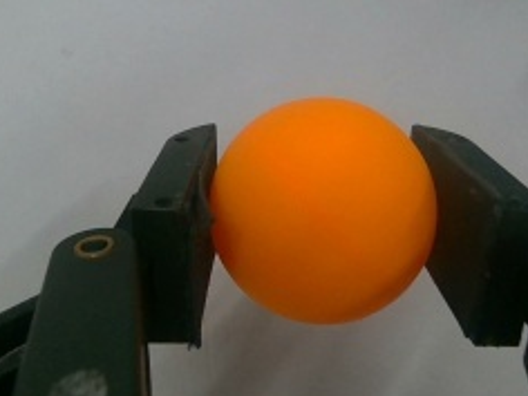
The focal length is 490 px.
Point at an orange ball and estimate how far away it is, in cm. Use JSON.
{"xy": [321, 186], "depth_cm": 8.2}
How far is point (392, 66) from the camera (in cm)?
18.3
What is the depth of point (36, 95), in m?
0.16
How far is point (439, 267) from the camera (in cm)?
9.1
